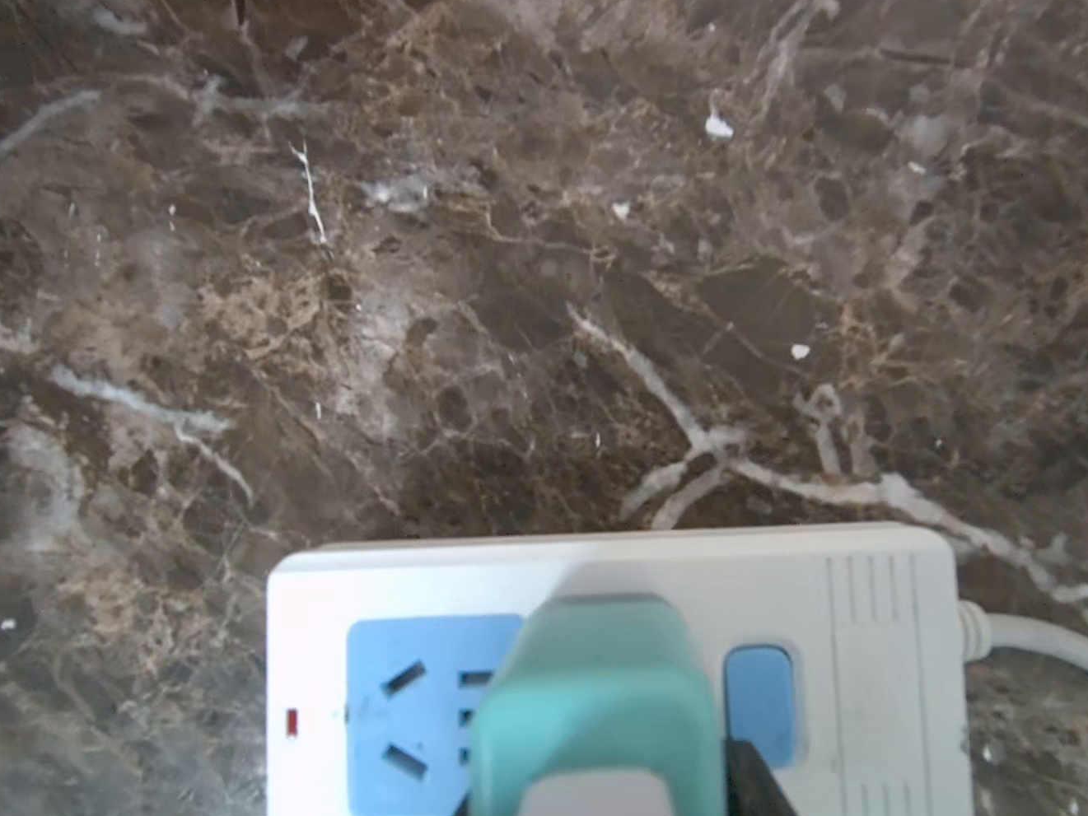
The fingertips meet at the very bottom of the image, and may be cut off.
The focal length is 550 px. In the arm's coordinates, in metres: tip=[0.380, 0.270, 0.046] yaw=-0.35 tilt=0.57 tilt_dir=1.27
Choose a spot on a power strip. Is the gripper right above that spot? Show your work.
Power strip: at (887, 697)
Going straight down, the gripper lands at: (631, 707)
Offset right in the image ≈ 0.047 m
Offset up in the image ≈ 0.011 m
Image right, in the arm's axes = (cos(yaw), sin(yaw)) = (cos(-0.35), sin(-0.35)) = (0.939, -0.343)
Image up, in the arm's axes = (-sin(yaw), cos(yaw)) = (0.343, 0.939)
Move = offset right × image right + offset up × image up = 0.047 × (0.939, -0.343) + 0.011 × (0.343, 0.939) = (0.048, -0.006) m
Target = tip + move = (0.380, 0.270) + (0.048, -0.006) = (0.428, 0.264) m
Distance to move = √(0.048² + (-0.006)²) = 0.048 m
Lined up (within 0.02 m)? 0.048 ≥ 0.02, so no
